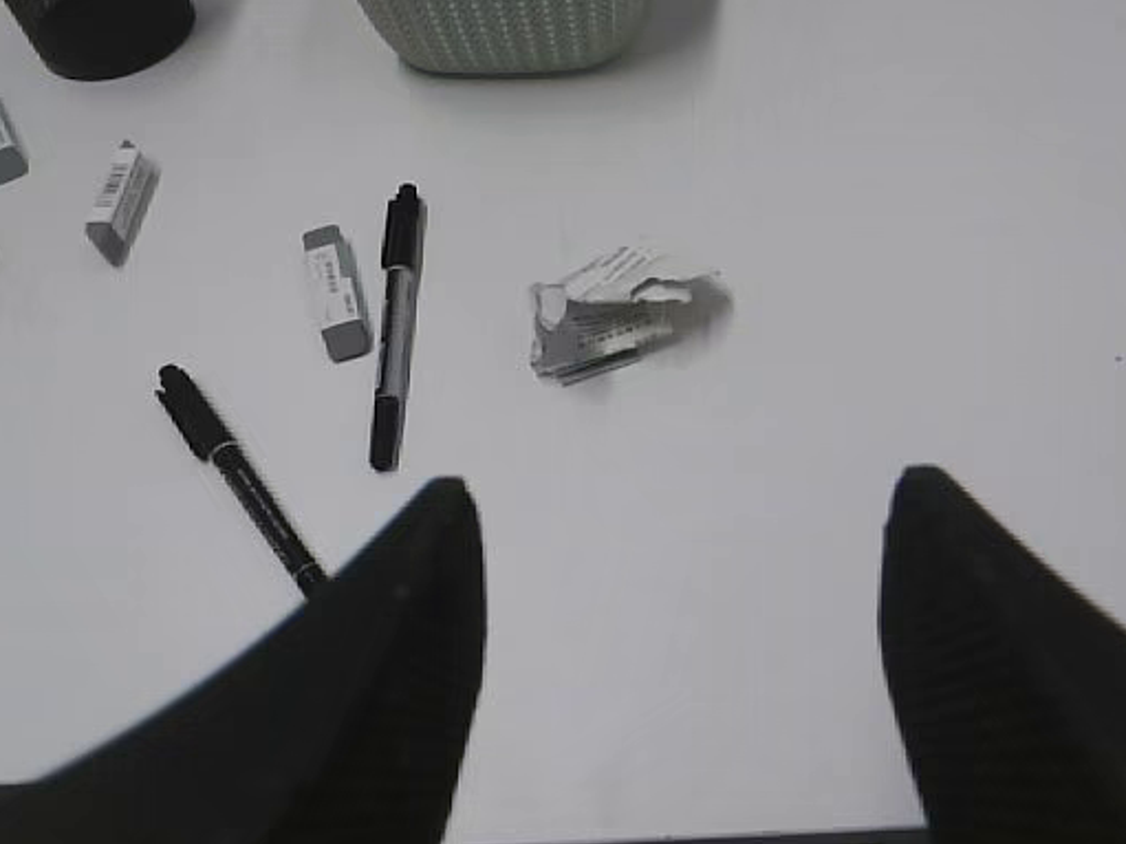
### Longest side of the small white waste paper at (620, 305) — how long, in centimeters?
7.1

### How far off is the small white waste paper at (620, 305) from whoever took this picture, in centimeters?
40.8

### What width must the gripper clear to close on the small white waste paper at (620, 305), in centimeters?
4.2

